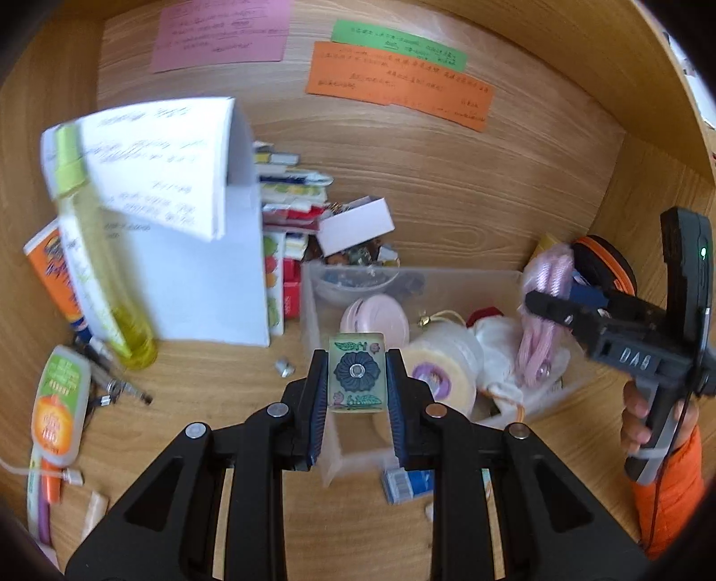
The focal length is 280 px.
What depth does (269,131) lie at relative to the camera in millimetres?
240

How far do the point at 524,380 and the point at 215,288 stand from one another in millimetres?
266

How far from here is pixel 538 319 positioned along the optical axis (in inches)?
6.72

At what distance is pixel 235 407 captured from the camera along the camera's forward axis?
194 mm

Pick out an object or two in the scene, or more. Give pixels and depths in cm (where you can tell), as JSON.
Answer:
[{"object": "clear bin", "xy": [451, 278]}, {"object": "flower-printed tile", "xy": [355, 370], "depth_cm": 11.1}]

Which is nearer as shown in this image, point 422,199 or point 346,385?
point 346,385

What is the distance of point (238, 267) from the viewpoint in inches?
7.53

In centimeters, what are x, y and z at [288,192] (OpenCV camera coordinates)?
(-5.1, -7.1, 18.7)

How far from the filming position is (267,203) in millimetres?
171

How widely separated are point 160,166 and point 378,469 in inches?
9.41

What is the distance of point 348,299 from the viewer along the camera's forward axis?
10.32 inches

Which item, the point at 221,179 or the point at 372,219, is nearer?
the point at 221,179

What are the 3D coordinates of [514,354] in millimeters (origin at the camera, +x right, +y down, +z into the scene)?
(135, 57, 207)

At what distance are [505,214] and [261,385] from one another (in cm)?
38.0

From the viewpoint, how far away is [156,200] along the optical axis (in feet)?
0.37

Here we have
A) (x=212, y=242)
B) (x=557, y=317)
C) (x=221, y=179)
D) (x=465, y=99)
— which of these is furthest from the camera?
(x=465, y=99)

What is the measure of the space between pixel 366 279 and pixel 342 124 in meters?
0.17

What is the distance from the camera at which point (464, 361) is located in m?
0.19
